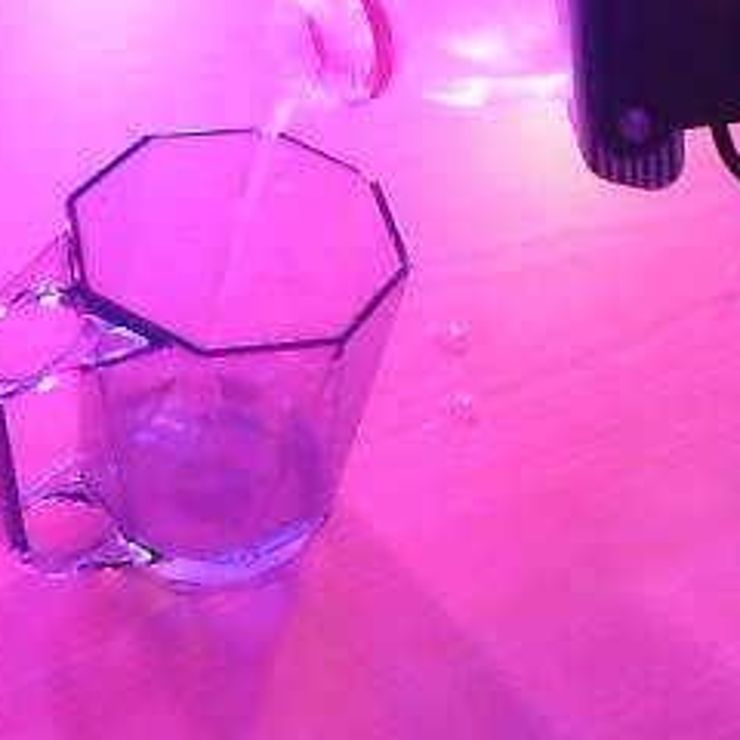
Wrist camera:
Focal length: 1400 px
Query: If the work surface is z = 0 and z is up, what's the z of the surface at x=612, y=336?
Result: Its height is 0 mm.
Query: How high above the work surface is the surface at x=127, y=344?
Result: It's 98 mm up.
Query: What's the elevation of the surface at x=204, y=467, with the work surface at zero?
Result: It's 58 mm up.
